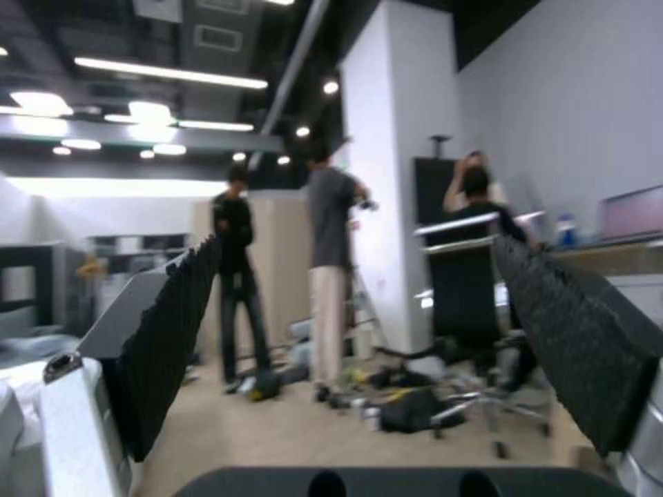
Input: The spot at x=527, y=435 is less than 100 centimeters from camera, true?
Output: no
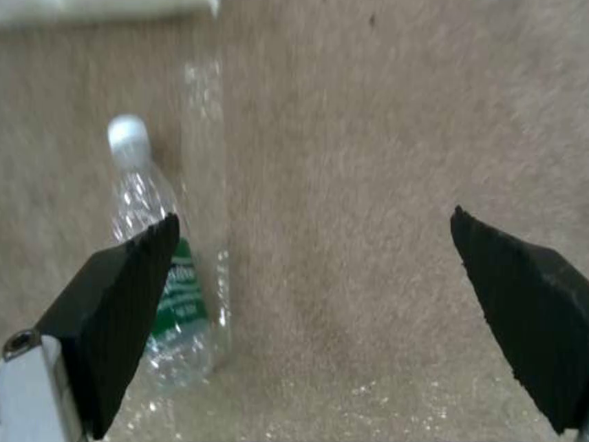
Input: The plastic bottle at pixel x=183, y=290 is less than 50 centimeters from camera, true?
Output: yes
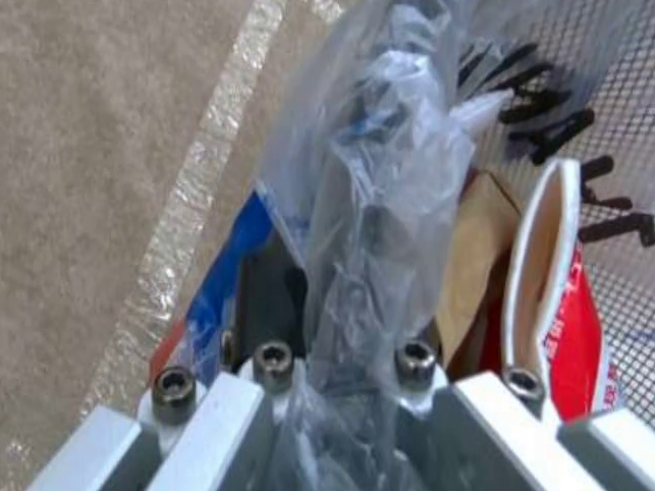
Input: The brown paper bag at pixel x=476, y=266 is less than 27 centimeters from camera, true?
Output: yes
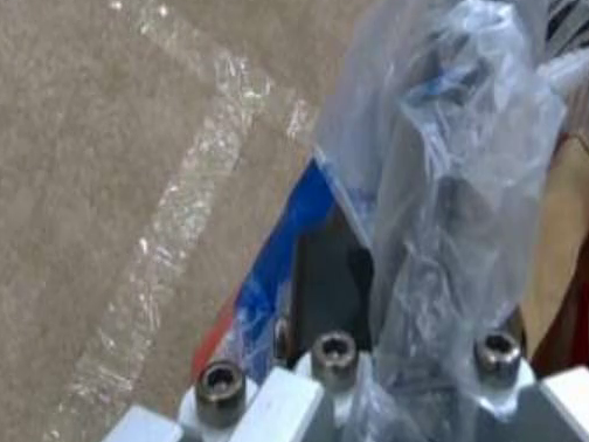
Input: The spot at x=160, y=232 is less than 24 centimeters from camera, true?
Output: no
